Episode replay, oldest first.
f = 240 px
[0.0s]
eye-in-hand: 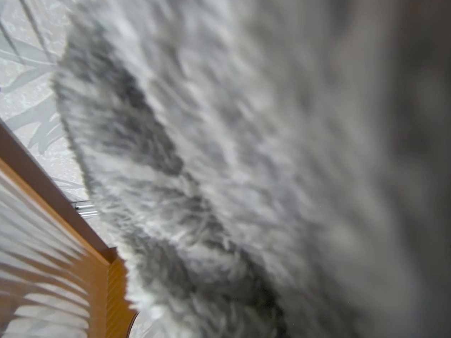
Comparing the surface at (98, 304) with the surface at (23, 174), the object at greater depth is the surface at (98, 304).
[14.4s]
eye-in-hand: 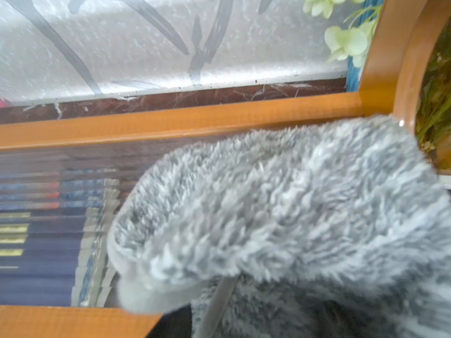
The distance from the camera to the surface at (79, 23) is 40.3 cm.
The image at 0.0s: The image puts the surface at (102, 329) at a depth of 29.7 cm.
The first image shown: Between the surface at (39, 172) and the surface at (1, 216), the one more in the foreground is the surface at (1, 216).
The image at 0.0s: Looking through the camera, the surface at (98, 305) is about 29.2 cm away.
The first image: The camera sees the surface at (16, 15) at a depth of 34.4 cm.
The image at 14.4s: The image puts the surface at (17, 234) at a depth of 30.4 cm.
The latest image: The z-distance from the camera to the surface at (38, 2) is 38.5 cm.
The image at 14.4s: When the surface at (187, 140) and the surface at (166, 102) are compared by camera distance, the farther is the surface at (166, 102).
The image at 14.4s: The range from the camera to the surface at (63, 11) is 38.9 cm.
